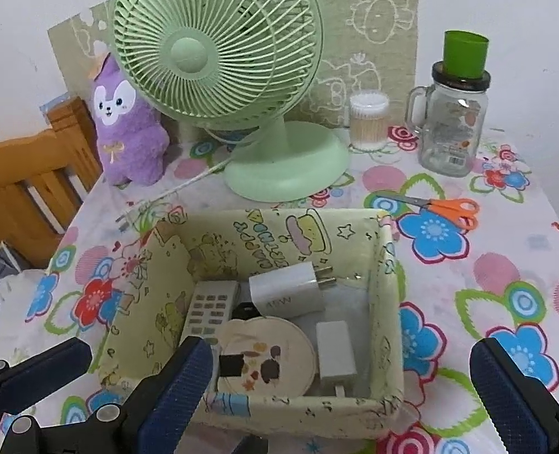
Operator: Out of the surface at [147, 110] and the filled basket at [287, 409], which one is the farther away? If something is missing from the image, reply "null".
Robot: The surface at [147, 110]
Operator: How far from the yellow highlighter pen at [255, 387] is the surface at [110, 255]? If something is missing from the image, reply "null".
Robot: null
